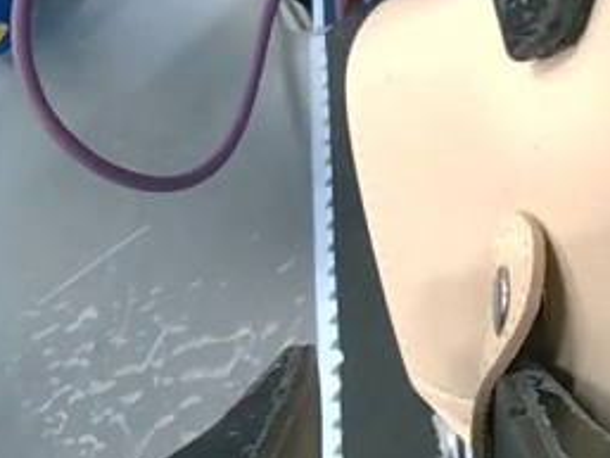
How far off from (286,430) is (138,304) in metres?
0.42

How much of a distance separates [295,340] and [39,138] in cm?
33.5

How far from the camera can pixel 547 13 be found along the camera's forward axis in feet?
0.38

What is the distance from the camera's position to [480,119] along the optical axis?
0.442ft

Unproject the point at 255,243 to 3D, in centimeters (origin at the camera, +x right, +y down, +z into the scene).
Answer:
(-2.1, 0.7, 46.9)

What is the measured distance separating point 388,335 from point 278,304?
72 millimetres

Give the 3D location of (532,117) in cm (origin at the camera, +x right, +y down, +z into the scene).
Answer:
(2.8, -1.4, 12.4)

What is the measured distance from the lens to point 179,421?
46.3 cm

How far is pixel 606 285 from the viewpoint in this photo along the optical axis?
4.31 inches

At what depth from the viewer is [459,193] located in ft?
0.46

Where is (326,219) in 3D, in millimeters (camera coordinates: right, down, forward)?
(11, -4, 437)

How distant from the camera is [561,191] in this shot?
117 millimetres

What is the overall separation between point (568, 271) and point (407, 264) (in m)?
0.04

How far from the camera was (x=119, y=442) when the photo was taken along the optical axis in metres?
0.49

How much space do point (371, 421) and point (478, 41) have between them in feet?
0.84

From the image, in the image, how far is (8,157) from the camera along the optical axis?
0.72m

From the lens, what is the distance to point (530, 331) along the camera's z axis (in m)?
0.12

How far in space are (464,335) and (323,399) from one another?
10.47 inches
